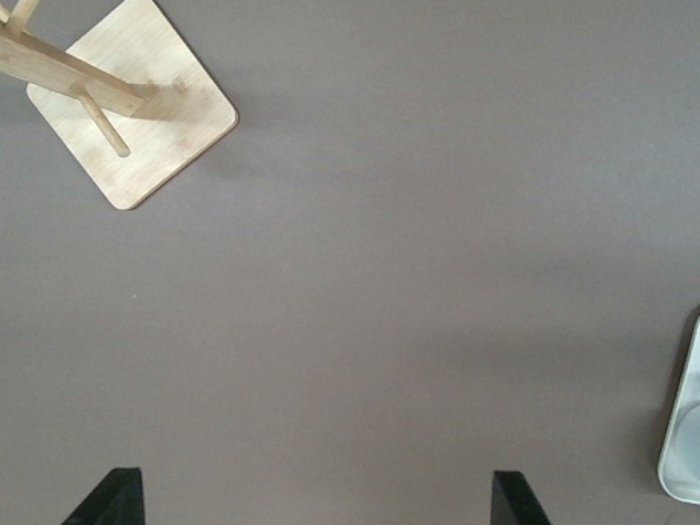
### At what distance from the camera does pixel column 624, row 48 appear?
About 586 mm from the camera.

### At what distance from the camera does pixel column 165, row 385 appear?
About 636 mm from the camera.

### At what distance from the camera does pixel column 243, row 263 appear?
About 621 mm from the camera.

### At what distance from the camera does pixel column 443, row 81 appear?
About 596 mm from the camera.

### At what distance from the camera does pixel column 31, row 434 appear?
About 648 mm from the camera.

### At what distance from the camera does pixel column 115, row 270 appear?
About 627 mm from the camera.

